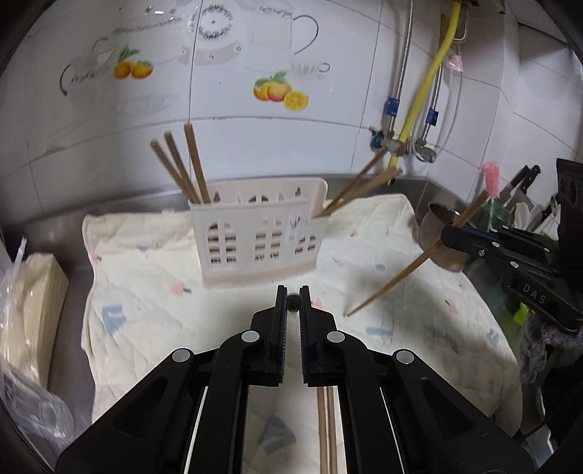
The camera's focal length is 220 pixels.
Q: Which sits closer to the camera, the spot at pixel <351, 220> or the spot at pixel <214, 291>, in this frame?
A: the spot at pixel <214, 291>
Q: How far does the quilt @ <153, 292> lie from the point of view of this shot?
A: 0.283 metres
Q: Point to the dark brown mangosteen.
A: not in view
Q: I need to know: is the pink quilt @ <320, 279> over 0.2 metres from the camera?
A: not in this picture
